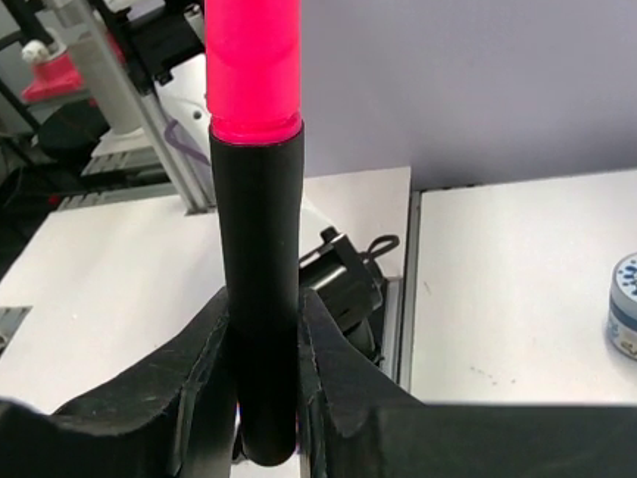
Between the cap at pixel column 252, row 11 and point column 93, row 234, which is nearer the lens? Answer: the cap at pixel column 252, row 11
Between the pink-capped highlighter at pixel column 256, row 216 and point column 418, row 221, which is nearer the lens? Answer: the pink-capped highlighter at pixel column 256, row 216
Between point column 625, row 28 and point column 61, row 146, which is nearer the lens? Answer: point column 625, row 28
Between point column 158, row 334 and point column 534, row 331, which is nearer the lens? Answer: point column 534, row 331
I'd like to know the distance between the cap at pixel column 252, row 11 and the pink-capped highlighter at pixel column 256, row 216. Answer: 1.4 inches
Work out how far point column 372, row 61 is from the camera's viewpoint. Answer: 26.3 inches
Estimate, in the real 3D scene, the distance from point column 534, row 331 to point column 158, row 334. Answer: 16.0 inches
